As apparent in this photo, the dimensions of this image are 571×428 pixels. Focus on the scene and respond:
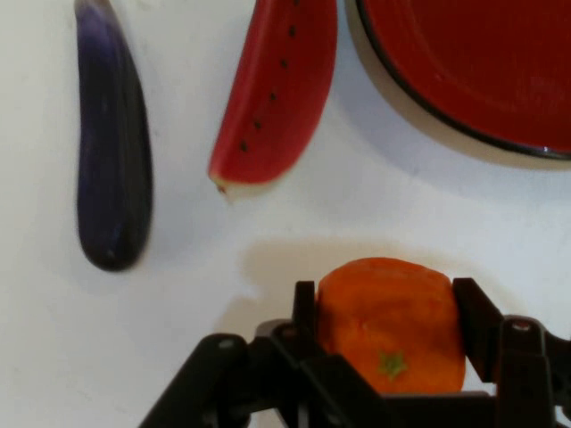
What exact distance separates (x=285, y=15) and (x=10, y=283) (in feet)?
0.876

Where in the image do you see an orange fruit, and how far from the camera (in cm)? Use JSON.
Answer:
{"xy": [393, 320], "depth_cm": 16.1}

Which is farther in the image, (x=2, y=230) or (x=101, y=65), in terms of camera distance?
(x=2, y=230)

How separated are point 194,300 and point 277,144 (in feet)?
0.402

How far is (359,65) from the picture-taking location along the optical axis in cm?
34.3

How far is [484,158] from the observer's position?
0.322 meters

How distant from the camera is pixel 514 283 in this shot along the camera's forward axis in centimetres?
31.3

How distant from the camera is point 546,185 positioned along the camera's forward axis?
12.34 inches

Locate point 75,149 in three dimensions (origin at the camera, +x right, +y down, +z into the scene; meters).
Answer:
(-0.148, -0.045, 0.382)

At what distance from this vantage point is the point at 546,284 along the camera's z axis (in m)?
0.310

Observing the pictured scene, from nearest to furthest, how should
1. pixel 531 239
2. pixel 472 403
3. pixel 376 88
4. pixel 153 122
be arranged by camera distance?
pixel 472 403 < pixel 531 239 < pixel 376 88 < pixel 153 122

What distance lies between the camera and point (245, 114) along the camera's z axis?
28.1 centimetres

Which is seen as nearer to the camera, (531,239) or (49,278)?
(531,239)

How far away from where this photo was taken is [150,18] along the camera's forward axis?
1.237ft

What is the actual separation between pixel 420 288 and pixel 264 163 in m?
0.151

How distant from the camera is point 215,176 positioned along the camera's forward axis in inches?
10.91

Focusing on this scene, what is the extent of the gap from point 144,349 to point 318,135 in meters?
0.182

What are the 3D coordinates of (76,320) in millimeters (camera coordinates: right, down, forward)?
(-143, 73, 372)
